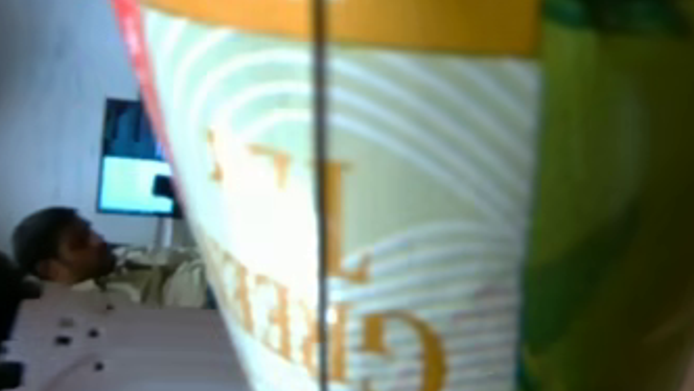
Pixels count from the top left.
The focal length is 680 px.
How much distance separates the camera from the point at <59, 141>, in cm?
about 309.3 cm

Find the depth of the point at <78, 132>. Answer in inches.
about 121.6 in

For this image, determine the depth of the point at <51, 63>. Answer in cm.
about 299.8 cm

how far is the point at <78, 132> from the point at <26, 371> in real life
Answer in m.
about 2.894 m

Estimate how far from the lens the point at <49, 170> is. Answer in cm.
about 312.3 cm

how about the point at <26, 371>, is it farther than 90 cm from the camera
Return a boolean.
false

